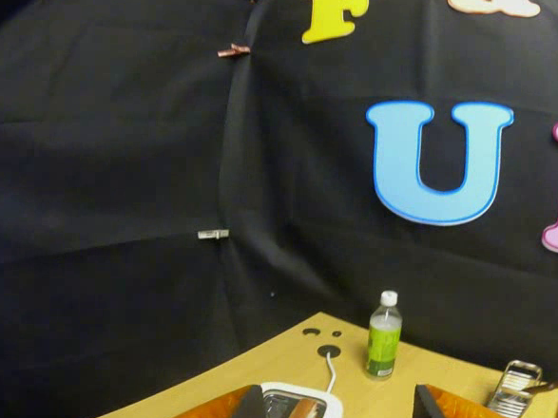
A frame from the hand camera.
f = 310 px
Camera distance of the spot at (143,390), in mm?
783 millimetres, roughly.
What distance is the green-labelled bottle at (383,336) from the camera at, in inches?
Approximately 20 inches.
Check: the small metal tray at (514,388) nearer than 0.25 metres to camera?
no
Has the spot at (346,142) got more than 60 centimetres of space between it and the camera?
yes
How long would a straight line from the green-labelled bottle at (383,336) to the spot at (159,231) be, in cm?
approx 70 centimetres
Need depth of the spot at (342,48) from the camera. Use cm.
75 centimetres, roughly.
